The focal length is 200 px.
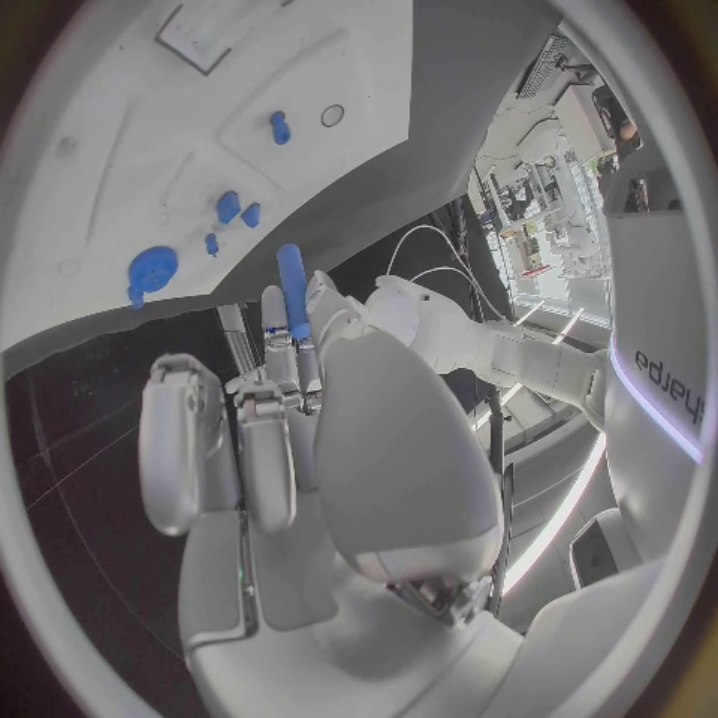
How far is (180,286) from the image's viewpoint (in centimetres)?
23.7

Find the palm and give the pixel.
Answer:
[286,434]

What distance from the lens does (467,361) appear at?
0.339m

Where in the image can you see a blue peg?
(292,289)

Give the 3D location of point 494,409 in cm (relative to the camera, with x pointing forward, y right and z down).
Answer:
(55.5, 46.1, 13.2)

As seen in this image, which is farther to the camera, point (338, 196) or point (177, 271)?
point (338, 196)

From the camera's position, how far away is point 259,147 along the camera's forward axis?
12.5 centimetres

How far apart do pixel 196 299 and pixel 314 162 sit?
11.83 inches

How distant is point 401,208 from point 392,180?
16.6cm

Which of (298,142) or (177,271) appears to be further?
(177,271)

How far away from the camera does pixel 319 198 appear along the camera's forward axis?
0.854 ft

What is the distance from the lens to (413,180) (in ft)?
1.070

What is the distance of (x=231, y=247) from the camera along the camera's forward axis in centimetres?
24.6

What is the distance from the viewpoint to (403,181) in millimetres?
318

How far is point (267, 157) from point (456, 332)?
0.322 metres

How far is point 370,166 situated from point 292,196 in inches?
4.55

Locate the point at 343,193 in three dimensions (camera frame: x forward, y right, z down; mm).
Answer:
(279, -15, -208)

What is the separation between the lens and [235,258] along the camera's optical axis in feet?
0.923
